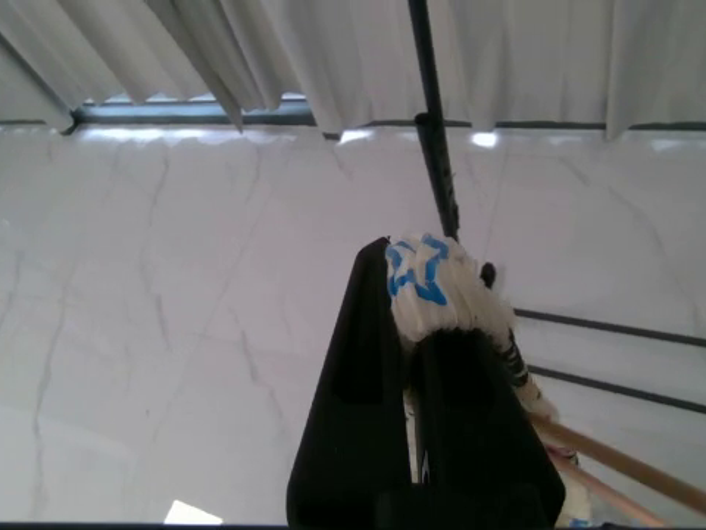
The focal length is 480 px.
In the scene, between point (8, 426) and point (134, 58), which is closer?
point (8, 426)

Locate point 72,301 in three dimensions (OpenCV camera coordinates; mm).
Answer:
(-1012, 131, 1716)

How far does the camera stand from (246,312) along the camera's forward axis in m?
1.490

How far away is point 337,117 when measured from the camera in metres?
1.720

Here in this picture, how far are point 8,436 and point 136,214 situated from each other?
2.846 ft

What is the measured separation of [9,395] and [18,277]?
0.527 m

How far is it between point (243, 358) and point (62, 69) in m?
1.643

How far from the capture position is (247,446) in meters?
1.252

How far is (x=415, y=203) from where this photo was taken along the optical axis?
1.532m

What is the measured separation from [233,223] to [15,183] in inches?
50.86

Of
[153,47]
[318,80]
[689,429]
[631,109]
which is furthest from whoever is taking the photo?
[153,47]

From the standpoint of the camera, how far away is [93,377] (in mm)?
1510

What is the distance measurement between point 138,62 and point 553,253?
171.4 centimetres

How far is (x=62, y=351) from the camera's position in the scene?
5.269ft

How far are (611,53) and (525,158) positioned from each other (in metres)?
0.360

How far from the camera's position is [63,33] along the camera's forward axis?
1883 millimetres

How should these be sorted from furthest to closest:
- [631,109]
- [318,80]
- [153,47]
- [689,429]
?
[153,47] > [318,80] > [631,109] > [689,429]

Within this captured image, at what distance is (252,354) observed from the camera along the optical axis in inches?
55.23

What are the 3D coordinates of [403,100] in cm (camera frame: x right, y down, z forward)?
(17.8, -56.8, 165.1)

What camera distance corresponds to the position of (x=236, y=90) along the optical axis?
1818 mm

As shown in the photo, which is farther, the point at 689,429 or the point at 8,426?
the point at 8,426

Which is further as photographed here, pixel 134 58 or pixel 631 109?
pixel 134 58

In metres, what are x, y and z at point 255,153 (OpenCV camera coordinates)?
(-0.380, -0.433, 1.866)
